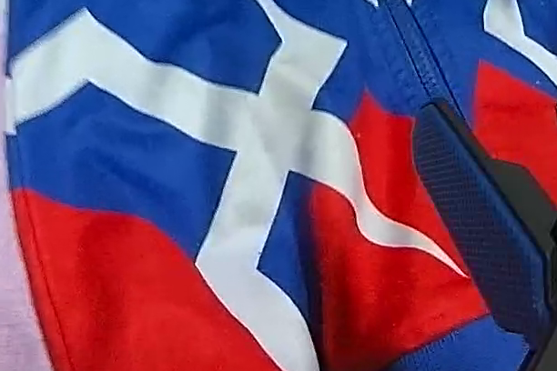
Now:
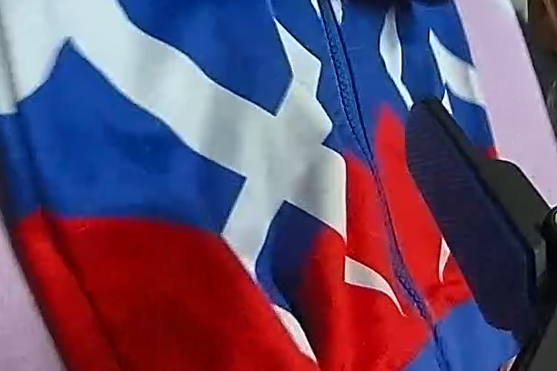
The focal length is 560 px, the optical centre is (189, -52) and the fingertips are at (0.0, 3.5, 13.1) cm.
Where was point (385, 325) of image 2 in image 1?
[417, 286]
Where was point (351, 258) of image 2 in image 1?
[387, 218]
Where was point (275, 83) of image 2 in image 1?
[258, 67]
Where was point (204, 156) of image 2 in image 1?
[202, 141]
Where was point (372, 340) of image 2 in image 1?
[399, 300]
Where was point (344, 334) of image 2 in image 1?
[366, 294]
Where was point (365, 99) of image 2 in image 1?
[452, 63]
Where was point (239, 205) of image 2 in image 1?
[234, 177]
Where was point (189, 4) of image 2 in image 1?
[194, 31]
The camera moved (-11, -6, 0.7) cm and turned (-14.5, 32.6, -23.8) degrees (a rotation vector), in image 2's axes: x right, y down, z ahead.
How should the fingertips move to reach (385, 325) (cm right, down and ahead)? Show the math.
In image 1: (417, 286)
Lens distortion: significant, but it mostly cancels in the depth
Without the rotation = (417, 286) rotated by (14.5, -32.6, 23.8) degrees = (-25, 108)
Shift in x = -25 - 385 = -410 px
Pixels from centre = -25 - 189 = -214 px
Depth = (focal length · move right - pixels from centre · move ahead) / shift = (560 · (-11) - (-214) · 0.7) / (-410) = (-6160 - (-149.8)) / (-410) = -6010.2 / (-410) = 14.7 cm
Right of the camera ≈ 6.5 cm
Down from the camera ≈ 12.6 cm
Offset = (right, down, depth) - fingertips = (6.5, 12.6, 14.7) - (0.0, 3.5, 13.1) = (6.5, 9.1, 1.6) cm
Between the fingers? no
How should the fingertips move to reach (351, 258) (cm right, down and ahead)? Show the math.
In image 1: (387, 218)
Lens distortion: significant, but it mostly cancels in the depth
Without the rotation = (387, 218) rotated by (14.5, -32.6, 23.8) degrees = (-26, 49)
Shift in x = -26 - 351 = -377 px
Pixels from centre = -26 - 189 = -215 px
Depth = (focal length · move right - pixels from centre · move ahead) / shift = (560 · (-11) - (-215) · 0.7) / (-377) = (-6160 - (-150.5)) / (-377) = -6009.5 / (-377) = 15.9 cm
Right of the camera ≈ 5.4 cm
Down from the camera ≈ 10.2 cm
Offset = (right, down, depth) - fingertips = (5.4, 10.2, 15.9) - (0.0, 3.5, 13.1) = (5.4, 6.7, 2.8) cm
Between the fingers? no
